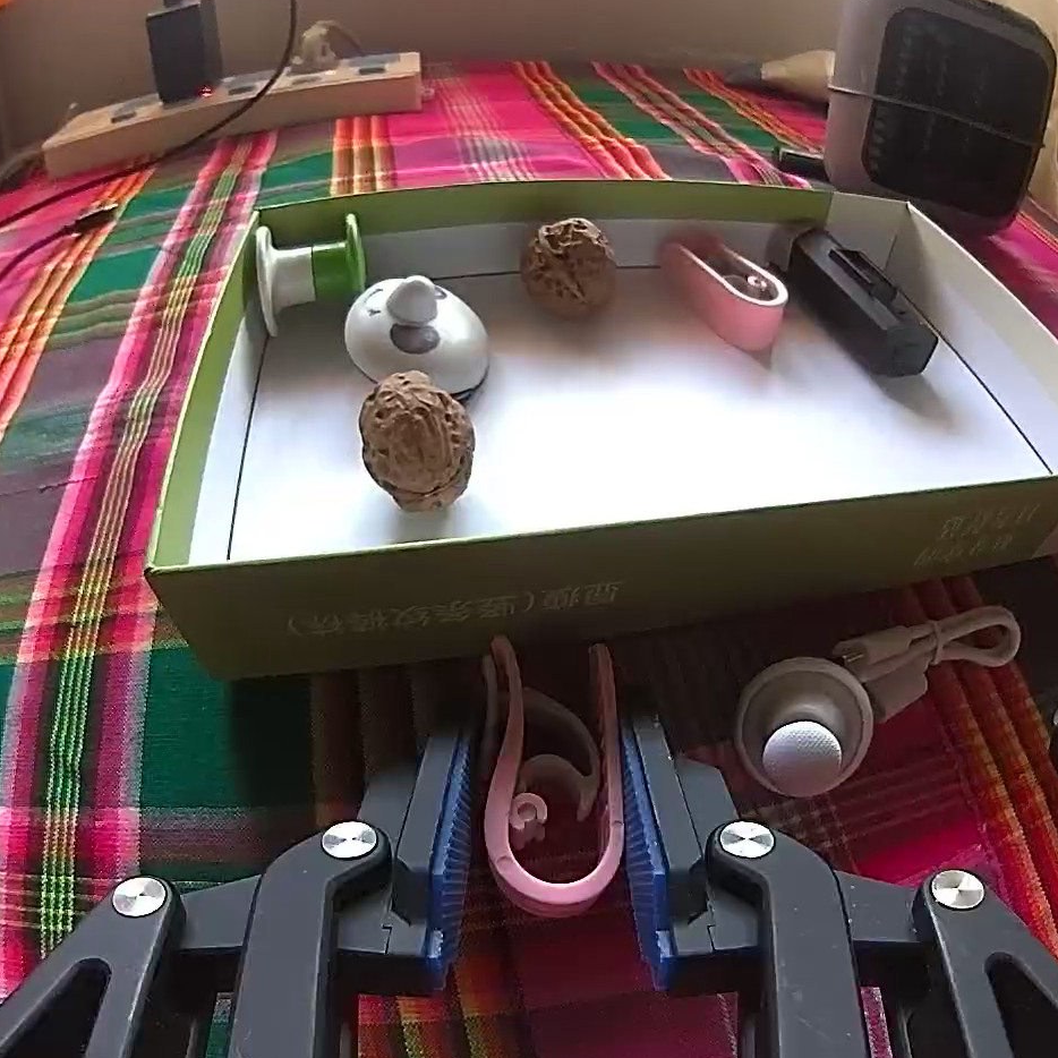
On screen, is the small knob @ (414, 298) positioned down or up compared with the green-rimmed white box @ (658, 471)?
Up.
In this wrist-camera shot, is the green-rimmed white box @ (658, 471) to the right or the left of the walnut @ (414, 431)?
Right.
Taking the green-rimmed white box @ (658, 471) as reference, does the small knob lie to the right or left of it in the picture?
Left.
